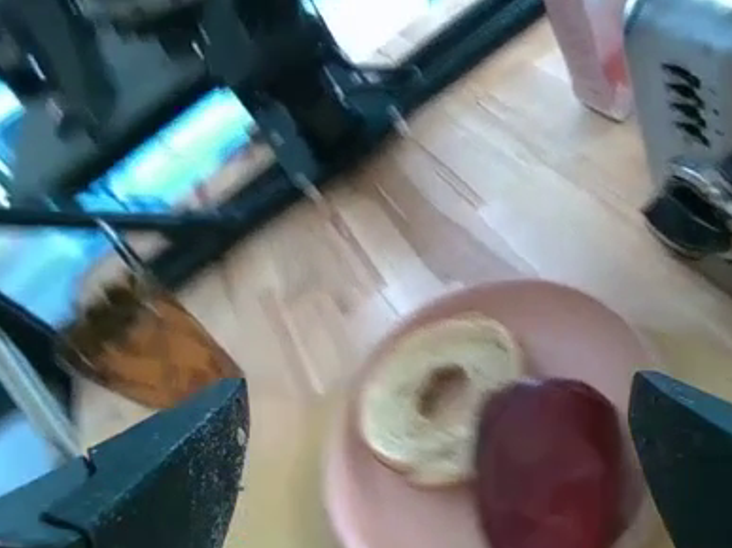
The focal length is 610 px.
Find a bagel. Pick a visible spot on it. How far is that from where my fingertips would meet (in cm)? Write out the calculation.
Where the fingertips would meet: pixel (441, 402), depth ≈ 10.9 cm
Bagel: pixel (435, 376), depth ≈ 37.5 cm
Ahead = object depth - fingertip depth = 37.5 - 10.9 = 26.6 cm
Right of the fingertips ≈ 2.2 cm
Down from the fingertips ≈ 3.0 cm
Straight-line distance = √(ahead² + right² + down²) = √(26.6² + 2.2² + 3.0²) = 26.9 cm
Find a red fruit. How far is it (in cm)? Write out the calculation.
Position in the image: (549, 443)
Edges: (477, 476), (621, 476)
Size in the image = 621 - 477 = 144 px
Physical size ≈ 6.1 cm
Depth = focal length · physical size / size in the image = 610 · 6.1 / 144 = 25.8 cm
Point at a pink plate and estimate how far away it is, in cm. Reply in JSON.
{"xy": [405, 528], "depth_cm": 33.9}
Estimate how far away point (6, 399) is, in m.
0.654
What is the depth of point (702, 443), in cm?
8.3
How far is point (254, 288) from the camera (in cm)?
56.4
